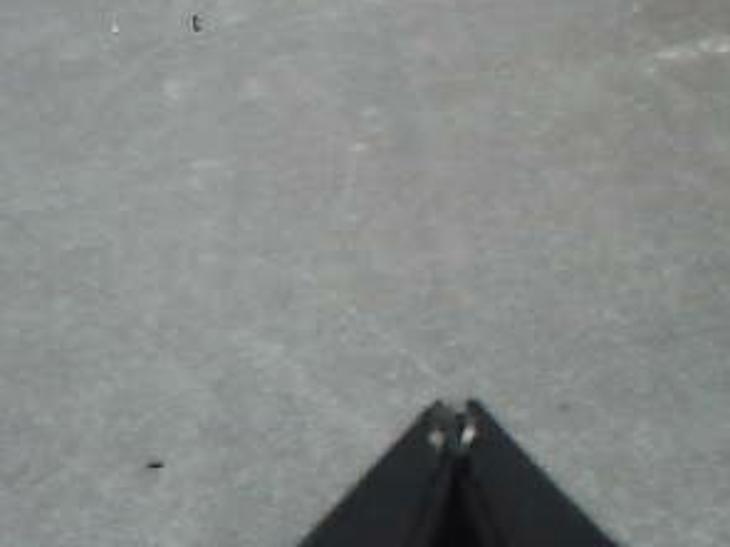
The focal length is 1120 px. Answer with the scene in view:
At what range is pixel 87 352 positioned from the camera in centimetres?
31.4

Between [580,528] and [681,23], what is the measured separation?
36.9 cm

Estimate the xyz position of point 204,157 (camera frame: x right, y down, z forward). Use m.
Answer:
(-0.055, -0.040, 0.388)

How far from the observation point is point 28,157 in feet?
1.303

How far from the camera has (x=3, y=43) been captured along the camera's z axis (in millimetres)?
472

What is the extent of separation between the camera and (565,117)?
38.4 centimetres

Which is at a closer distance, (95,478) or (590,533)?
(590,533)

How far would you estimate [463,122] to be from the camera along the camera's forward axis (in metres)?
0.389

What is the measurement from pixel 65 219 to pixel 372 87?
120mm

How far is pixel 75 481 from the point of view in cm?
27.8

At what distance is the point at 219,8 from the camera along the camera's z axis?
48.0cm

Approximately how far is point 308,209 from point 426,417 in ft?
0.768

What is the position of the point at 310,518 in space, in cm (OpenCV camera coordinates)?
(-1.2, 5.6, 26.1)

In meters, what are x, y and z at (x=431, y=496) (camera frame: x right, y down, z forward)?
(0.006, 0.021, 0.106)

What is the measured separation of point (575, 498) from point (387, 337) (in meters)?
0.073

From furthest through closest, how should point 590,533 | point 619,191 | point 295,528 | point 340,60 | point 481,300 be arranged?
point 340,60
point 619,191
point 481,300
point 295,528
point 590,533

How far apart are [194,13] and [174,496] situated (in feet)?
0.868

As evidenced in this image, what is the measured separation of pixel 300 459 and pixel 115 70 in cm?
22.6

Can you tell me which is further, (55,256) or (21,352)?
(55,256)

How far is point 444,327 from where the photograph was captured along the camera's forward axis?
12.04 inches

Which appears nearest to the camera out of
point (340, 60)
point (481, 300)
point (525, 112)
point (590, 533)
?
point (590, 533)

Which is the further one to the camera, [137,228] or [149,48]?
[149,48]

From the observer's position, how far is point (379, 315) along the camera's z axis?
12.30 inches
